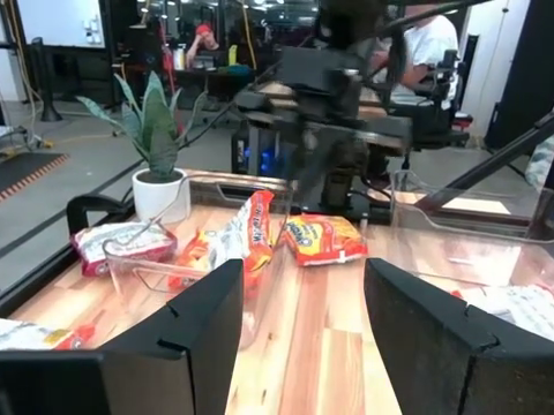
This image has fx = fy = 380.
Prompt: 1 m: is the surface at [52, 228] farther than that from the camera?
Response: Yes

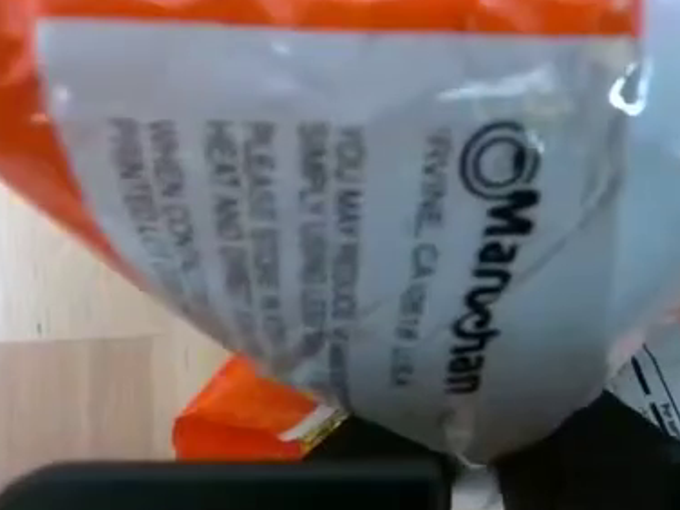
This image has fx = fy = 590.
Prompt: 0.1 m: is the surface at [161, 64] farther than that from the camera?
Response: No

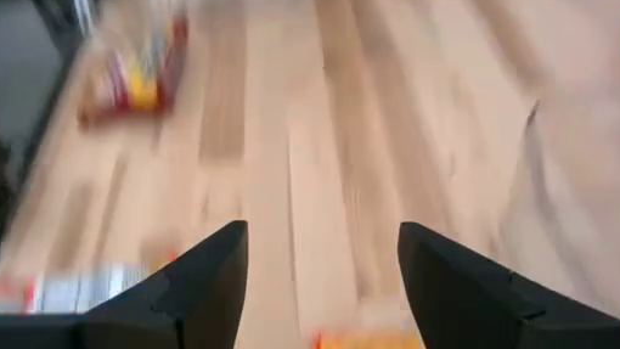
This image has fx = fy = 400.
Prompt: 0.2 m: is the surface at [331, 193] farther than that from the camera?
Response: Yes

